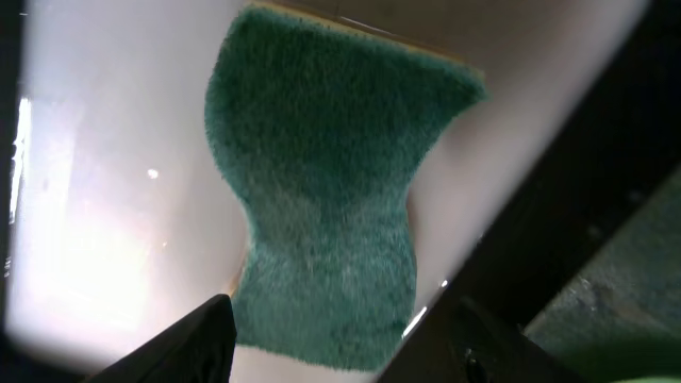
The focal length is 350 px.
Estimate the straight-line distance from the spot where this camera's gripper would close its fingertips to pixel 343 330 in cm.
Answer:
3.0

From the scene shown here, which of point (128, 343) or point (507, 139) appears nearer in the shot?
point (507, 139)

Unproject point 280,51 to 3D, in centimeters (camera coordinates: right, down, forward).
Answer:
(-1.5, -3.4, 8.2)

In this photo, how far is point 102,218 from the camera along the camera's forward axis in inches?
5.37

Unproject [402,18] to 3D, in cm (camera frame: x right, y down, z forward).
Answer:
(1.8, -5.3, 10.6)

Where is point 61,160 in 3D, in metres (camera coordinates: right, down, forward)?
(-0.104, -0.012, 0.126)

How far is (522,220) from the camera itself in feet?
0.45

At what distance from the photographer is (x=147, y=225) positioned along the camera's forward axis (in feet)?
0.45

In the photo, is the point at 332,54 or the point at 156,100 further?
the point at 156,100

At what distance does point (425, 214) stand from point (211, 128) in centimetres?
8.3

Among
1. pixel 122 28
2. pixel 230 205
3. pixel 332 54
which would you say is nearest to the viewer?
pixel 332 54

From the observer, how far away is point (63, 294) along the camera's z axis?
0.15m

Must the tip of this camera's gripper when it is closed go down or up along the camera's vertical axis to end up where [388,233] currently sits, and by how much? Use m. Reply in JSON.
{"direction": "up", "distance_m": 0.021}

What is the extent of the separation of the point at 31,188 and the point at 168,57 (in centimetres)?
7.8

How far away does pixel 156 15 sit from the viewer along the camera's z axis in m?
0.10

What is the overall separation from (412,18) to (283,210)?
0.07 metres

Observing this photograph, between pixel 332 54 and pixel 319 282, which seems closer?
pixel 332 54

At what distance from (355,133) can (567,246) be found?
0.11m

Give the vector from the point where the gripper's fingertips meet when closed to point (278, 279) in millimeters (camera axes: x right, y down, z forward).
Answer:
(-21, -5, 20)

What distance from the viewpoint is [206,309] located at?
0.08 metres

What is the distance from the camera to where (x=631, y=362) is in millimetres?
172

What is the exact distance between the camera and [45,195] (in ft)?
0.43

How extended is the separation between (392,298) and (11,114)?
0.468 ft

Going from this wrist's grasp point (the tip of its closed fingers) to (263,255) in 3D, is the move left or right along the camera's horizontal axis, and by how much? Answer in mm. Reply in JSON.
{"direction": "left", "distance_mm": 25}

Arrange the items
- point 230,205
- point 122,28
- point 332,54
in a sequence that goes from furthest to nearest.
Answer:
point 230,205 → point 122,28 → point 332,54

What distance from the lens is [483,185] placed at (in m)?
0.13

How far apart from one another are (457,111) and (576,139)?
6.1 cm
